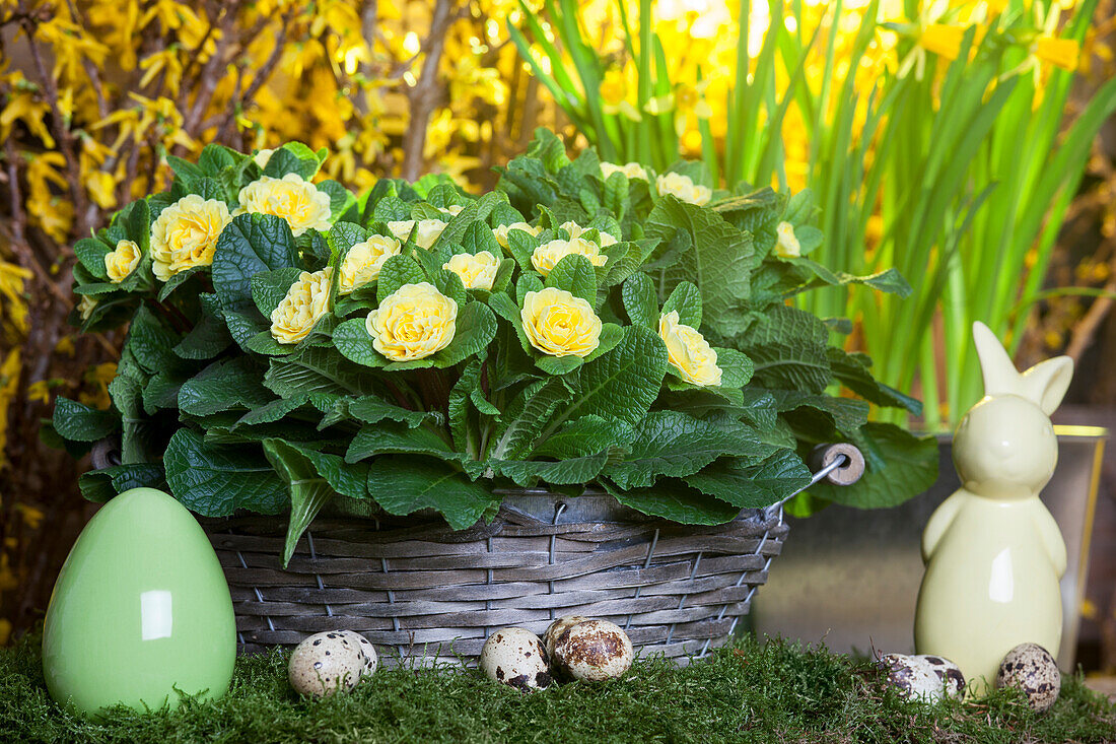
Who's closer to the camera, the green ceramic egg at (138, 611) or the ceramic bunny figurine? the green ceramic egg
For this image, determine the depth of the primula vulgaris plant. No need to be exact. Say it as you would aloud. forty-seven centimetres
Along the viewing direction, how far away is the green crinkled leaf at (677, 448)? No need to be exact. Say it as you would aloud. fifty centimetres
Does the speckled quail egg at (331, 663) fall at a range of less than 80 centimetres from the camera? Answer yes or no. yes
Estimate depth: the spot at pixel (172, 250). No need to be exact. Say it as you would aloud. fifty-three centimetres
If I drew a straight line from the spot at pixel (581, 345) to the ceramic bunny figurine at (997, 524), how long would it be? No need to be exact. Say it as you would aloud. twenty-one centimetres
